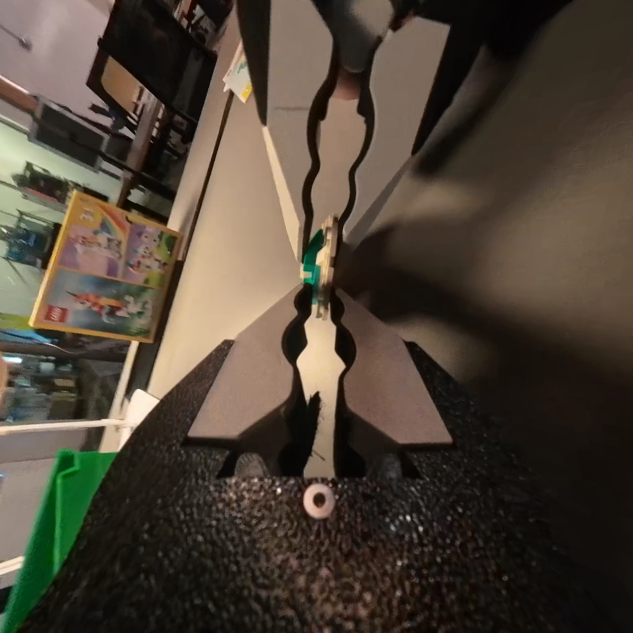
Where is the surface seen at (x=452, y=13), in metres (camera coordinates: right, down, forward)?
(0.049, -0.109, 0.095)

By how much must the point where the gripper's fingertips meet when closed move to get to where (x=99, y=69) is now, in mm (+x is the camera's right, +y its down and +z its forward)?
(-1486, -1672, 1663)

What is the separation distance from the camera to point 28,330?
440.8 cm

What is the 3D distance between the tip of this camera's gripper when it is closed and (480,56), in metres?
0.16

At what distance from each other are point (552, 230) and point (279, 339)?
121 mm

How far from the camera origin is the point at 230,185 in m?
0.36

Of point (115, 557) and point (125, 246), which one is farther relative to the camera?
point (125, 246)

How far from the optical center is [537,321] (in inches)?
4.23

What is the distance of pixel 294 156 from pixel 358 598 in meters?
0.14

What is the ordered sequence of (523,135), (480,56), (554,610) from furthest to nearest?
1. (480,56)
2. (523,135)
3. (554,610)

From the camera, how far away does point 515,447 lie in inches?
4.06

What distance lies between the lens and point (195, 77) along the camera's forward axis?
173.5 centimetres

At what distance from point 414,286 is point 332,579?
0.13m

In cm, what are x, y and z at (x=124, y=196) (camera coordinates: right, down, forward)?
(-134.8, -84.5, 186.8)

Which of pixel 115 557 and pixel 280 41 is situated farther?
pixel 280 41

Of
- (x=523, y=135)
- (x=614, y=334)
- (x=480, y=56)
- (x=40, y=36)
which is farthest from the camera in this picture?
(x=40, y=36)

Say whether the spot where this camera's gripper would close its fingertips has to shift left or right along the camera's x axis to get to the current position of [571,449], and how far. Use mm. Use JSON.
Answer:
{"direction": "right", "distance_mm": 89}

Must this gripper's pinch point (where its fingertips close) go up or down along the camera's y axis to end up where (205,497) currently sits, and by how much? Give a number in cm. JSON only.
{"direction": "down", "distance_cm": 4.9}

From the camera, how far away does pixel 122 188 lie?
185.1 cm

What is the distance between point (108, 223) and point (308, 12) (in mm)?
418

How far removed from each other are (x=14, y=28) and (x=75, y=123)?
5.66 m

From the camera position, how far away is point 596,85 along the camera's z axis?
11.2 cm

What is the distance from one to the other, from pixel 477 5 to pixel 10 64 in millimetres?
7602

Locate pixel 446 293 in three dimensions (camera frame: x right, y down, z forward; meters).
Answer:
(0.066, -0.012, 0.135)

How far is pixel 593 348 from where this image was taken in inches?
3.74

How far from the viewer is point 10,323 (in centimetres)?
444.3
